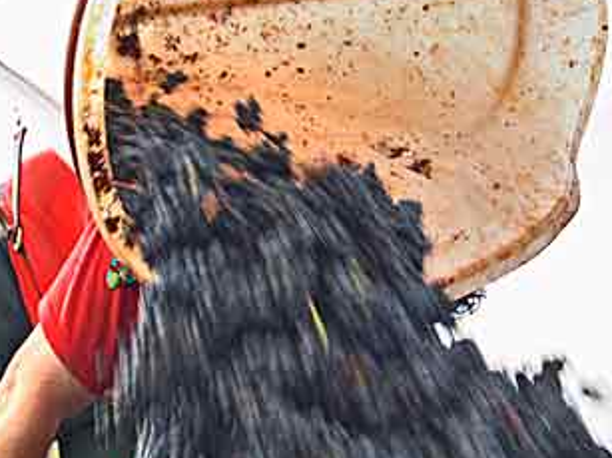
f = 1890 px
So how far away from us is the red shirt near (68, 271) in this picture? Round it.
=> About 269 centimeters
